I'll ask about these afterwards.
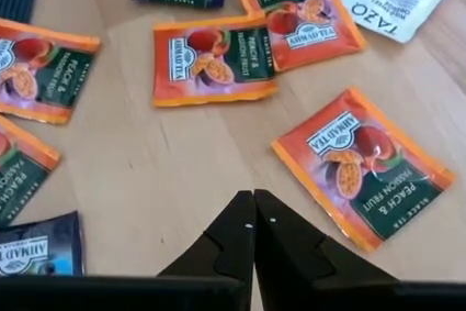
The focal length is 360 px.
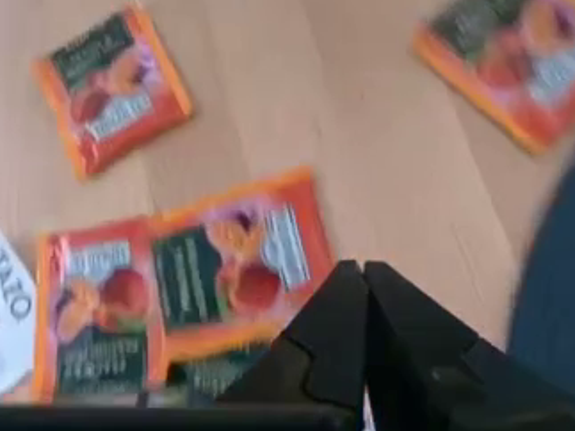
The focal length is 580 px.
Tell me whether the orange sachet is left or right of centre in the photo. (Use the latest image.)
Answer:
left
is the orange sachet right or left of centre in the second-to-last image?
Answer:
right
